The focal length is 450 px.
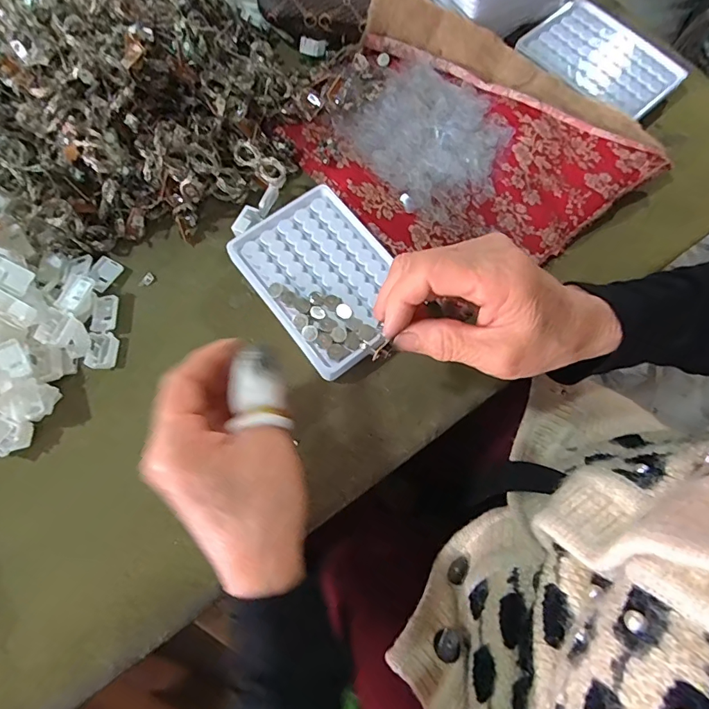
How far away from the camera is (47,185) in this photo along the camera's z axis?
33.7 cm

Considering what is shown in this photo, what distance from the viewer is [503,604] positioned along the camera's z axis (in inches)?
12.14

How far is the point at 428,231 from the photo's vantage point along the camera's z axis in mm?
372

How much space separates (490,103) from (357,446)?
0.323m

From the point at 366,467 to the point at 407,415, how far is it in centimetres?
4.8

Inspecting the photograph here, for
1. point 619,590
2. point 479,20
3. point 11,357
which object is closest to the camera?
point 619,590

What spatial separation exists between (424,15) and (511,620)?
492 millimetres

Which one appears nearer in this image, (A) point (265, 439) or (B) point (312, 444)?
(A) point (265, 439)

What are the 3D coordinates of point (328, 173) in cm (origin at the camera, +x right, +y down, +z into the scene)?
(-2.2, -15.6, 39.4)

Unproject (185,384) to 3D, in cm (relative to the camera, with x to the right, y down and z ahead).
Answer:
(-8.7, 1.5, 23.4)

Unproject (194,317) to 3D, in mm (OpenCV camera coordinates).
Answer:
(-127, -29, 358)

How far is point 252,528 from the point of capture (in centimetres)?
21.0

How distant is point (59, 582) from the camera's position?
0.972 feet

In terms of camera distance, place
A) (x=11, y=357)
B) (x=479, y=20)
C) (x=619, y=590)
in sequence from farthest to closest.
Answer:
1. (x=479, y=20)
2. (x=11, y=357)
3. (x=619, y=590)

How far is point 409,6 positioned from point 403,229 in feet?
0.677

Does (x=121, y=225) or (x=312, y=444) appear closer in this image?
(x=312, y=444)

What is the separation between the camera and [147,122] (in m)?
0.343

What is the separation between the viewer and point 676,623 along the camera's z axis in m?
0.168

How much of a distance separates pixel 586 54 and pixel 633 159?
128 mm

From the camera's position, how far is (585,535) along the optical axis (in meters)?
0.237

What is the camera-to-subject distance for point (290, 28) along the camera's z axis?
420 millimetres

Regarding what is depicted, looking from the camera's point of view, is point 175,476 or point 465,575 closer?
point 175,476
